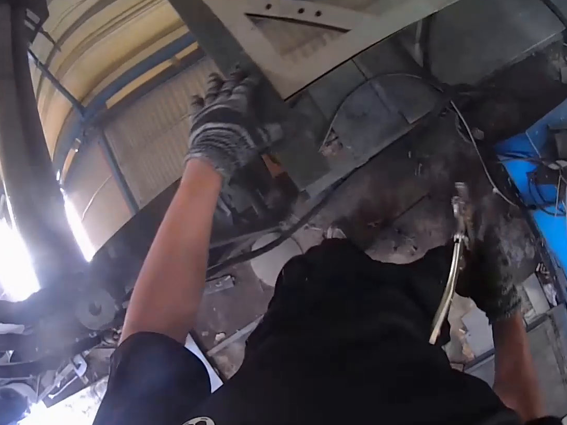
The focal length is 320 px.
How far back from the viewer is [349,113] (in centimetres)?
130.1

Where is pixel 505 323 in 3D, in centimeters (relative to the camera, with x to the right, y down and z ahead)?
(34.0, 16.0, 37.6)

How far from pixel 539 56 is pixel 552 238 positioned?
0.840 metres

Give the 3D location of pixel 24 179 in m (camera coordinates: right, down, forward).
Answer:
(-0.628, -0.098, 0.584)

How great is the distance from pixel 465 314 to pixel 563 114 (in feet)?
3.154

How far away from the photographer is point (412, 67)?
1171 millimetres

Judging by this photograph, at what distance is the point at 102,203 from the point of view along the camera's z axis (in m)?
1.247

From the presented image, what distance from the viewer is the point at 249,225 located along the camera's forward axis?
58.18 inches

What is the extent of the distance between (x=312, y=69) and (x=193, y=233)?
1.032ft

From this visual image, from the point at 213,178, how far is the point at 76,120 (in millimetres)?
1116

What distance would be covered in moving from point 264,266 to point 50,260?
1.092 meters

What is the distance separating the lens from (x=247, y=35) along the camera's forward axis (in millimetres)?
487

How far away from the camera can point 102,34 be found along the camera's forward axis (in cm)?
187.2

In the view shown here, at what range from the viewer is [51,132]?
963mm

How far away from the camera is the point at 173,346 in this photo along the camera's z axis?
11.60 inches

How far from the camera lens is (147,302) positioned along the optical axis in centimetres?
32.8

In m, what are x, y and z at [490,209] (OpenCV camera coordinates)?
(0.909, -0.035, 1.193)
